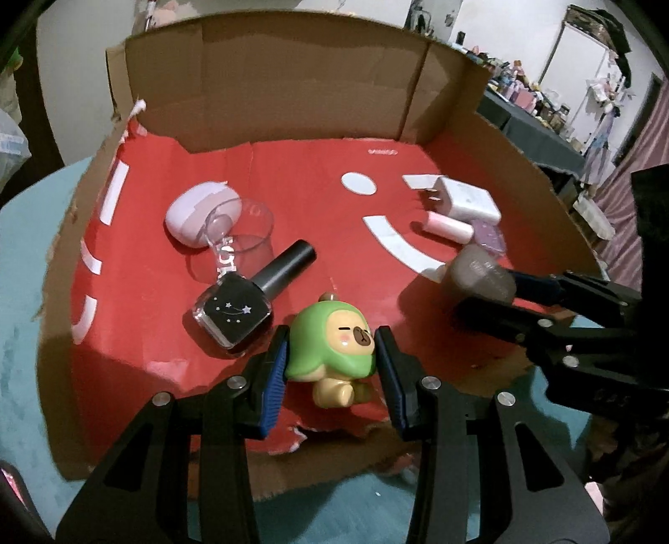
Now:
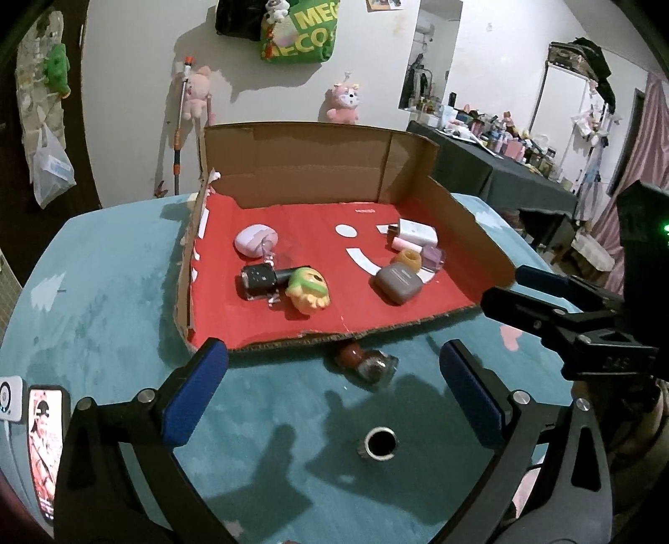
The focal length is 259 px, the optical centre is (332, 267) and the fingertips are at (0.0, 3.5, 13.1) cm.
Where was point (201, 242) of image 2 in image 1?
[106, 232]
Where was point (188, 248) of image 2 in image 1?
[58, 266]
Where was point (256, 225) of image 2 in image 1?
[206, 185]
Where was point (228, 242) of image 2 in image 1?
[157, 222]
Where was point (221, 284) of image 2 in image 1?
[142, 320]
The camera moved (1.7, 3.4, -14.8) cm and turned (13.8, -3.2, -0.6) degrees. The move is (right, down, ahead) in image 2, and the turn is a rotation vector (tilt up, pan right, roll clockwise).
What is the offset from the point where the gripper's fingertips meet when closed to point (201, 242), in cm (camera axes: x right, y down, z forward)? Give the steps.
Same point in image 1: (106, 232)
Lens distortion: too large to triangulate
Depth by eye: about 27.1 cm
Right of the camera: about -15.1 cm
Down from the camera: about -2.9 cm
Offset = (right, down, depth) - fingertips = (-15.1, -2.9, 27.1) - (0.0, 3.5, 13.1) = (-15.1, -6.4, 14.0) cm
Between the fingers? no
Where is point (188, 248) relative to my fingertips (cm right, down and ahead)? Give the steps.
Same point in image 1: (58, 266)
Lens distortion: too large to triangulate
Depth by eye: about 21.9 cm
Right of the camera: about -13.7 cm
Down from the camera: about -1.8 cm
Offset = (right, down, depth) - fingertips = (-13.7, -1.8, 21.9) - (0.0, 3.5, 13.1) = (-13.7, -5.3, 8.8) cm
Between the fingers? no
